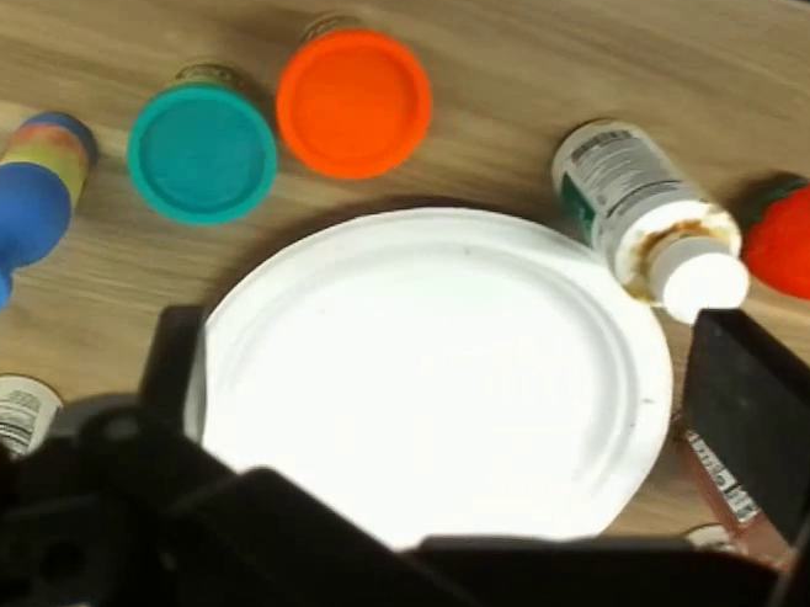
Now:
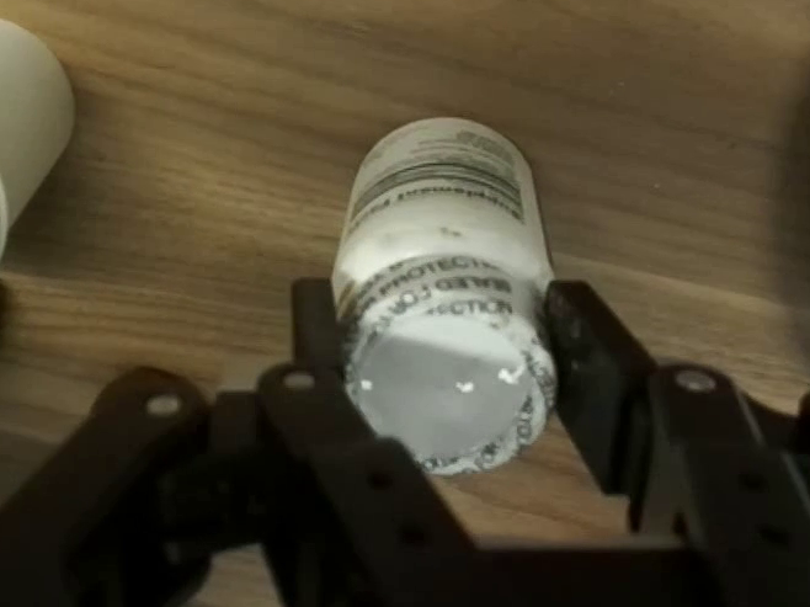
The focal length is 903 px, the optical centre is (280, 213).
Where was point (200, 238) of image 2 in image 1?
out of view
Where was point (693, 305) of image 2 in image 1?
hidden
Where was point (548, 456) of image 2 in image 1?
hidden
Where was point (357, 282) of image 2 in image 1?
out of view
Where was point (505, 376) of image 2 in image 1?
out of view
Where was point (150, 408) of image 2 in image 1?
on the gripper
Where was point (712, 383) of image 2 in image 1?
on the gripper
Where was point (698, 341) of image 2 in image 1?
hidden
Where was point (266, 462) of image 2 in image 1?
on the gripper
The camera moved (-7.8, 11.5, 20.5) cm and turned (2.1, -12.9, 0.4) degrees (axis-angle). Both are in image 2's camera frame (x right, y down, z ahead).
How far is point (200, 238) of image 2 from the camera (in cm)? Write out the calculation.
Same point in image 1: out of view, so can't triangulate
Depth ≈ 25.2 cm
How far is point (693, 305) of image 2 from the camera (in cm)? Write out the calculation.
Same point in image 1: hidden, so can't triangulate
Depth ≈ 23.3 cm
